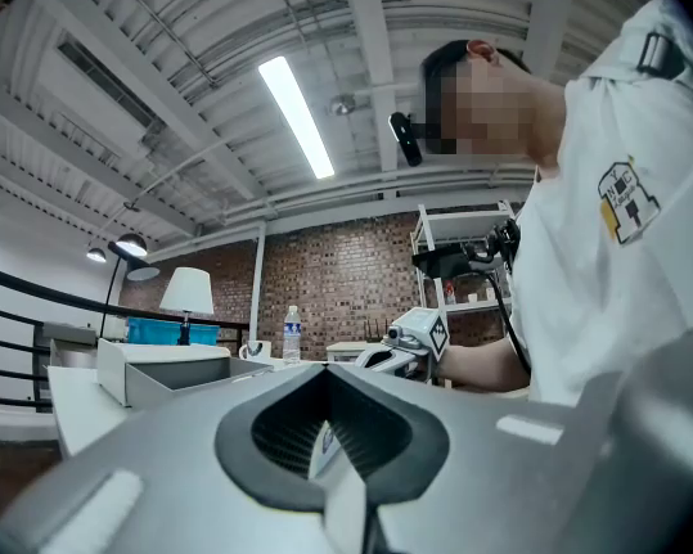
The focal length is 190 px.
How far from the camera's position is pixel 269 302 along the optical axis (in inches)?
103.31

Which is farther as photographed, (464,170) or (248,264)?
(248,264)

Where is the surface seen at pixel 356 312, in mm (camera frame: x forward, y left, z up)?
(2366, -129, -442)

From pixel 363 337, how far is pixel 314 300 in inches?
30.96

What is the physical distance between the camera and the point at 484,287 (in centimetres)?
215.1

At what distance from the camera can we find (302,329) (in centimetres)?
242.7

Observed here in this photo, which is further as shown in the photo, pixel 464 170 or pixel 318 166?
pixel 464 170

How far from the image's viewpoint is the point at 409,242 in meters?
2.485

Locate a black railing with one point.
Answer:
[1, 312]

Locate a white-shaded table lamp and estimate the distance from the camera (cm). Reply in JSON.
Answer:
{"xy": [185, 292], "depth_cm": 57.7}

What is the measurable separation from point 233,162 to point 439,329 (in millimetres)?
2770

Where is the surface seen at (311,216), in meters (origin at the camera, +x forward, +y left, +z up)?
(2.893, 0.530, 0.944)

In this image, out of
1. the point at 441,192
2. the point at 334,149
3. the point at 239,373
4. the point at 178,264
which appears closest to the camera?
the point at 239,373

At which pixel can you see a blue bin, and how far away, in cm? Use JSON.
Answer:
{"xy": [170, 332], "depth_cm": 64.4}

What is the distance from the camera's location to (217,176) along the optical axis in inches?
90.63

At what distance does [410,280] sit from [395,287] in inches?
8.10

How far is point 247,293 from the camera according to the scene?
8.984 ft

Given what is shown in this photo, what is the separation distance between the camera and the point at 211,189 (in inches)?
98.96

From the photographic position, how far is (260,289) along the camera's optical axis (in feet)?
8.887

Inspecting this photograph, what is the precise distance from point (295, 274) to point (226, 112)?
2197 millimetres
